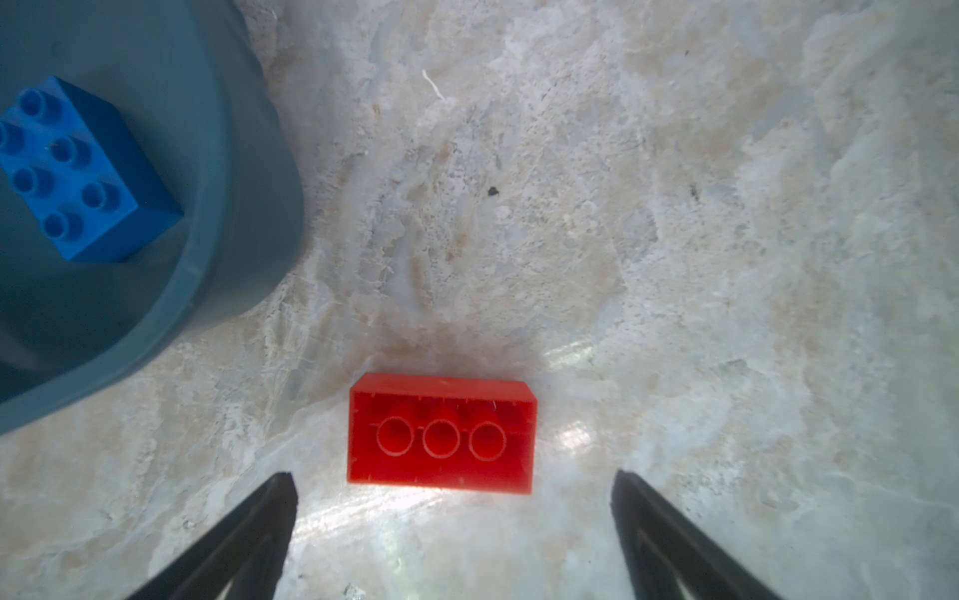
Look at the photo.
In top-left-origin pixel coordinates, is the y of the blue lego at <75, 163> minus the y of the long red lego at <437, 432> negative or positive?
=> negative
If the photo were a map with north at the top, would the long red lego at <437, 432> be north of the blue lego at <75, 163>?
=> no
If the long red lego at <437, 432> got shoved toward the blue lego at <75, 163>, would it move to the right from the camera's view?
=> no
If objects are stored in an array ordered by image column, with index 0 at the left, which gets index 0: the long red lego at <437, 432> or the blue lego at <75, 163>?
=> the blue lego
